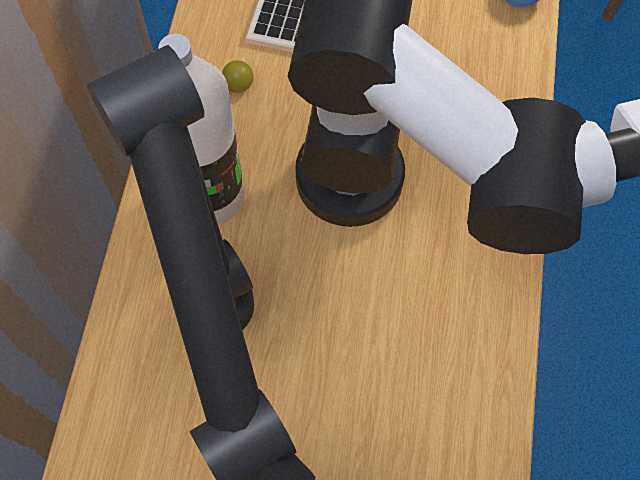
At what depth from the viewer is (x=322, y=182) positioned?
1.000m

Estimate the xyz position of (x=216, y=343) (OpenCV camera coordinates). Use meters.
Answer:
(-0.084, 0.084, 0.692)

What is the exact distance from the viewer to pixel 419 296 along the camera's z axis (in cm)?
104.1

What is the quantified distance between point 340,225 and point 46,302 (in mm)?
664

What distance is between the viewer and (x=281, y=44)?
1.171 m

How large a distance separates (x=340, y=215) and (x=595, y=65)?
4.509 feet

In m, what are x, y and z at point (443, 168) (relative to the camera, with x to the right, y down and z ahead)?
(0.160, -0.093, 1.112)

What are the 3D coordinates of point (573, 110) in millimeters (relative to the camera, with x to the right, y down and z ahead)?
(238, -122, 805)

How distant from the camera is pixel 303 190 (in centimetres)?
106.0

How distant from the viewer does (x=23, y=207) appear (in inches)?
52.31

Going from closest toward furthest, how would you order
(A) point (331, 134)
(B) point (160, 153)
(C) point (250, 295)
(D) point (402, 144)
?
(B) point (160, 153) < (A) point (331, 134) < (C) point (250, 295) < (D) point (402, 144)

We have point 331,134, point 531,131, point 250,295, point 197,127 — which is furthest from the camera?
point 250,295

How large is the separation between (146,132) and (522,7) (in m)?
0.724

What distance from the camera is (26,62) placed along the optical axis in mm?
1260

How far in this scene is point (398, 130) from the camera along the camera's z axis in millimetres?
978

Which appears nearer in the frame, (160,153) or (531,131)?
(160,153)

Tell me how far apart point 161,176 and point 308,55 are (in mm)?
199

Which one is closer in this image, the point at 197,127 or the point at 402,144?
the point at 197,127

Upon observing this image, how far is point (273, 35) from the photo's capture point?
117.3 centimetres

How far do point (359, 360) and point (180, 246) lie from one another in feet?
1.287

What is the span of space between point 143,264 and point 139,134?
42.2 cm

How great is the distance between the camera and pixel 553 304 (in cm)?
191.3

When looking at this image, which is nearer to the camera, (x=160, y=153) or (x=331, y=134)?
(x=160, y=153)
